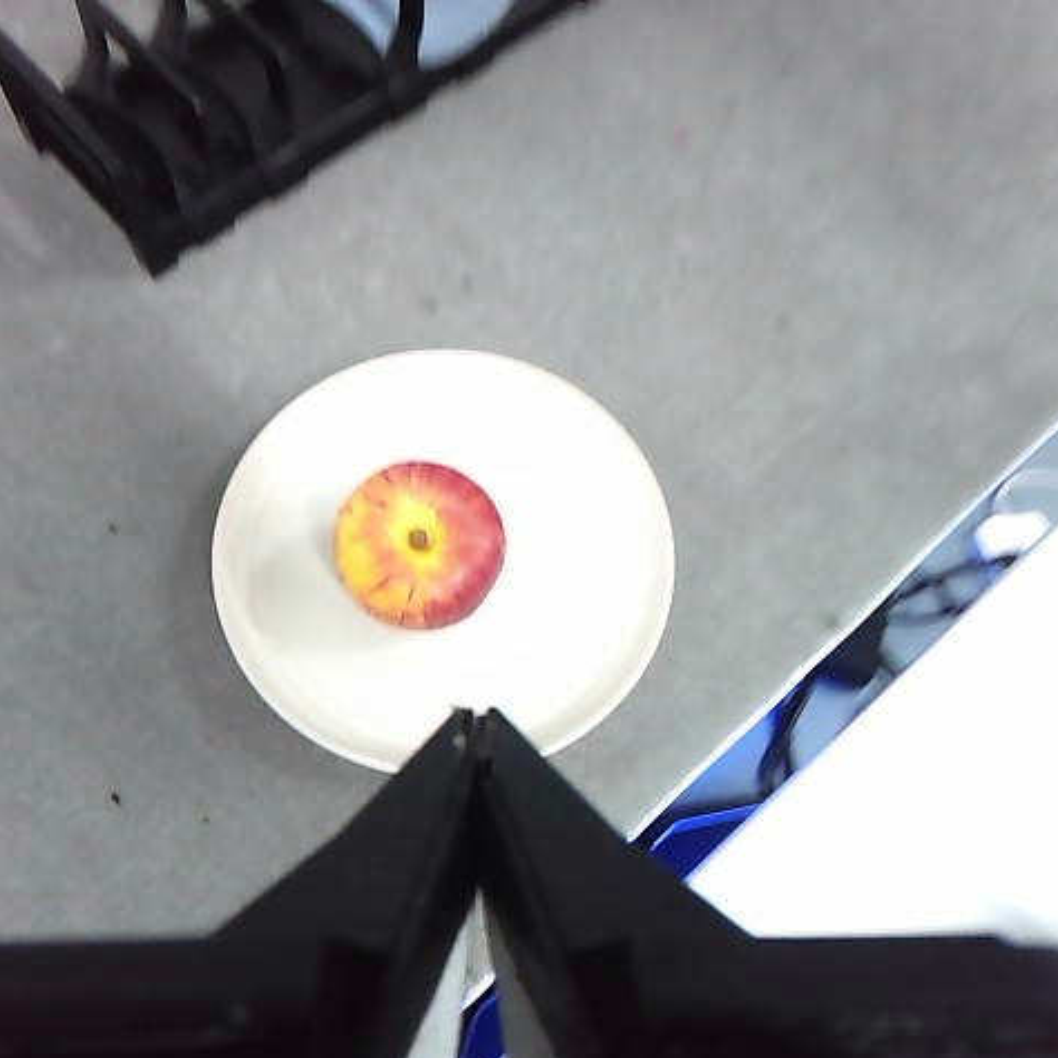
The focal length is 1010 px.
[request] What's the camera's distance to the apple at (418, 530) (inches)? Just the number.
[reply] 15.6
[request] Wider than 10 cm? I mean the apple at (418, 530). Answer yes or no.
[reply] no
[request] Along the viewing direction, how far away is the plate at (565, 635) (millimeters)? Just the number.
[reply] 445
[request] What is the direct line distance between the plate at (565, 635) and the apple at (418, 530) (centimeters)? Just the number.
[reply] 9.1
